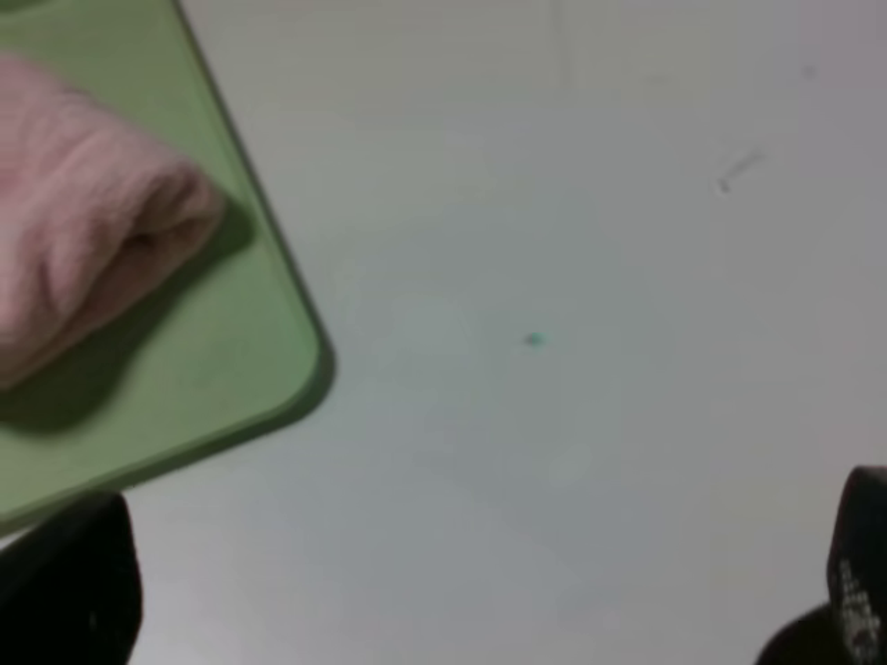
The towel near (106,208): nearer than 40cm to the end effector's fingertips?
Yes.
